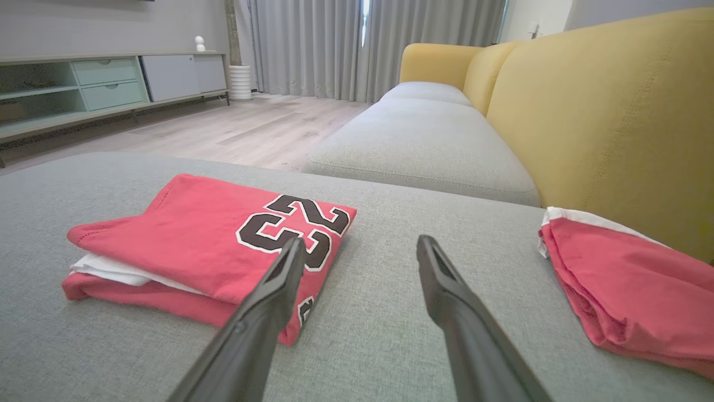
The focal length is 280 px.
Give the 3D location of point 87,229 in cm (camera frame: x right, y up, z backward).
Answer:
(-23.2, -0.6, -22.7)

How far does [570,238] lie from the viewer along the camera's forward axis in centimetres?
26.8

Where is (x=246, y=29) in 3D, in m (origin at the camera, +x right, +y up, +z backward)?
(-1.379, 2.397, -3.337)

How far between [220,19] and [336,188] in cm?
358.3

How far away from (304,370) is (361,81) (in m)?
3.720

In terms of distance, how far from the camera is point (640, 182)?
1.464ft

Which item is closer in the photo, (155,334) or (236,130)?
(155,334)

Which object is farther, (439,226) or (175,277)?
(439,226)

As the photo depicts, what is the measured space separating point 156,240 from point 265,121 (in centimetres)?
233.4

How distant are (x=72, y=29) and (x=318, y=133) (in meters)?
1.735

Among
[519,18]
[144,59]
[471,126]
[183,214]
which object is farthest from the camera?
[519,18]

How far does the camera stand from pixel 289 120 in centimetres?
238.8

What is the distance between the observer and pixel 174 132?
194.4 cm

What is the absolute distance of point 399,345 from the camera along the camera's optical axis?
0.631ft

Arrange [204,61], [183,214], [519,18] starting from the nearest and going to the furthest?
[183,214]
[519,18]
[204,61]

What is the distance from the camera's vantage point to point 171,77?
2.132 m

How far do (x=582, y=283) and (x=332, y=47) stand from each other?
3.788 meters

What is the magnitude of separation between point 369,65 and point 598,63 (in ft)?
10.598

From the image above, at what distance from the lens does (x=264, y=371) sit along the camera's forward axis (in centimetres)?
7.0

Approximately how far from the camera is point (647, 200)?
45.4 cm

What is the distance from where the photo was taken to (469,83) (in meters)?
2.028

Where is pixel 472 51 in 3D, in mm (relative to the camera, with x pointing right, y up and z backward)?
(968, 1447, -2272)

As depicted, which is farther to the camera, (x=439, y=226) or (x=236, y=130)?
(x=236, y=130)
